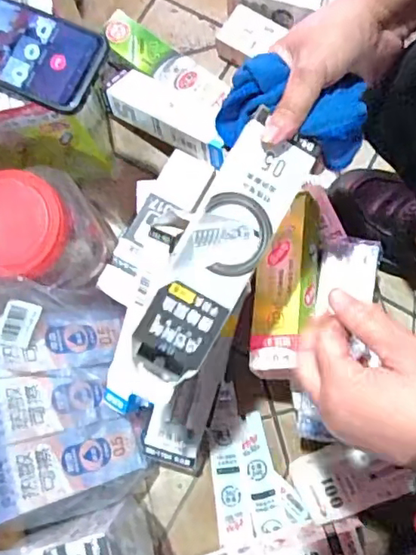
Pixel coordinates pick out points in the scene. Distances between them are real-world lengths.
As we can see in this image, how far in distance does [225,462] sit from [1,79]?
1.373ft

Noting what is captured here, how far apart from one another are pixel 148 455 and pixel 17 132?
0.332 meters

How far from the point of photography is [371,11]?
1.189ft

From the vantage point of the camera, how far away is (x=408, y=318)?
0.601 m

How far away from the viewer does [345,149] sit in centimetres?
40.9

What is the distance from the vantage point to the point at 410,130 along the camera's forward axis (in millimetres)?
426

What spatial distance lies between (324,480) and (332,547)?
2.32 inches

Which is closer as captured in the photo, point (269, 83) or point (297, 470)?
point (269, 83)

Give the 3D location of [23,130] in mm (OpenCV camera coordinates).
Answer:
(-169, -135, 527)

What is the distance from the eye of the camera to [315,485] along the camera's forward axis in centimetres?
53.2

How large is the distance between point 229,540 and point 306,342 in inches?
12.47

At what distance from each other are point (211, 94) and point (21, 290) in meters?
0.305

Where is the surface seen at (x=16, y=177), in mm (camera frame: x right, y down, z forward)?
(-162, -85, 489)

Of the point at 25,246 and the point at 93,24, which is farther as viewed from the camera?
the point at 93,24

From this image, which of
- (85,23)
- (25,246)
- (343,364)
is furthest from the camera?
(85,23)

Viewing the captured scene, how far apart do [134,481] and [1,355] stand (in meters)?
0.179

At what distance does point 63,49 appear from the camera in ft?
1.593

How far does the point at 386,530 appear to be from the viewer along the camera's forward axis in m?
0.553

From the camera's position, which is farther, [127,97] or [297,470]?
[127,97]

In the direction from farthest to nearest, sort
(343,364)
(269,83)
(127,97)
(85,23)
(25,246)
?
(85,23) > (127,97) > (25,246) > (269,83) > (343,364)

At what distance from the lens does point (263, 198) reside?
40.1cm

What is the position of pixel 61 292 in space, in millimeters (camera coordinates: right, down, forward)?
(-130, 14, 509)

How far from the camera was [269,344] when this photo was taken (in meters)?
0.507
